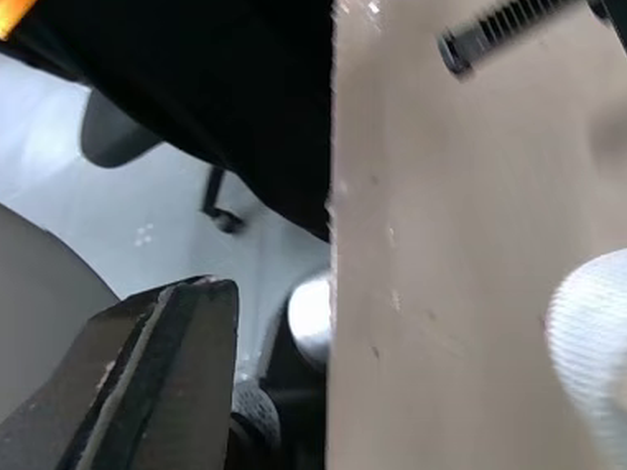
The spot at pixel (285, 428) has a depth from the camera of 33 centimeters.
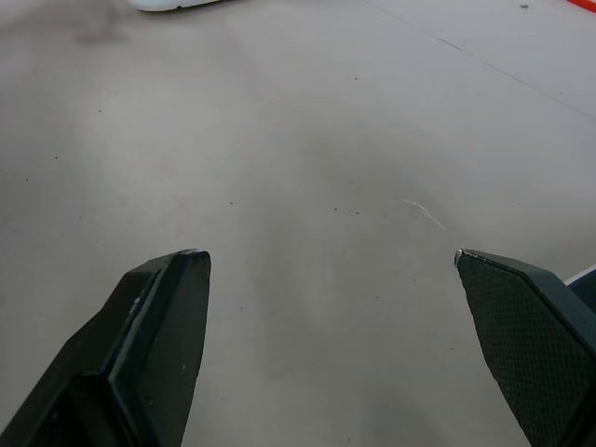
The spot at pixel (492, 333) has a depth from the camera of 8 centimeters.
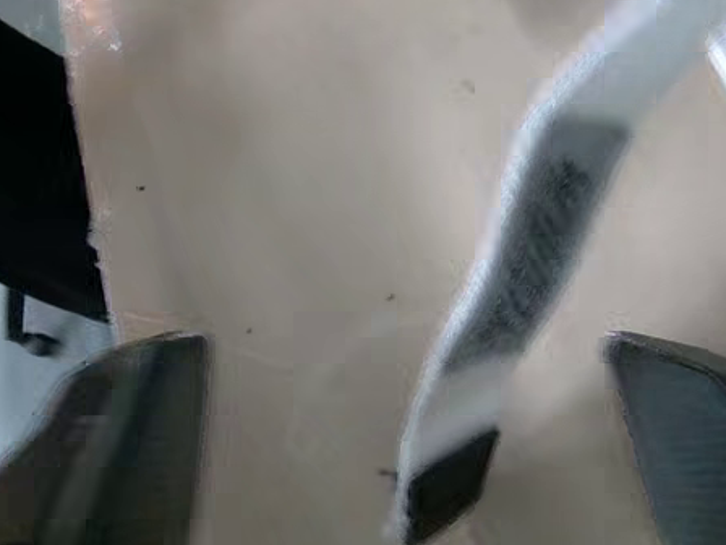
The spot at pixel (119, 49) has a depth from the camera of 22 centimeters.
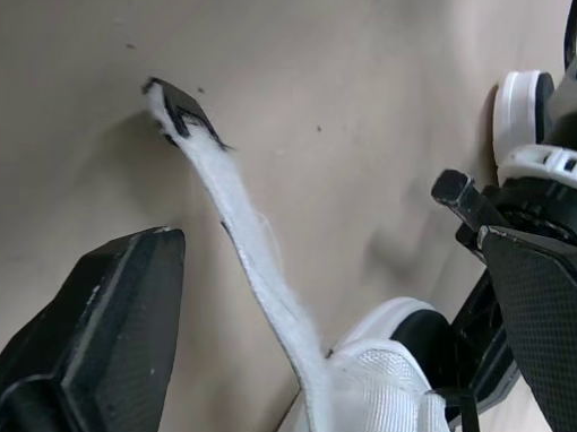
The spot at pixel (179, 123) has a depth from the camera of 11 centimeters.
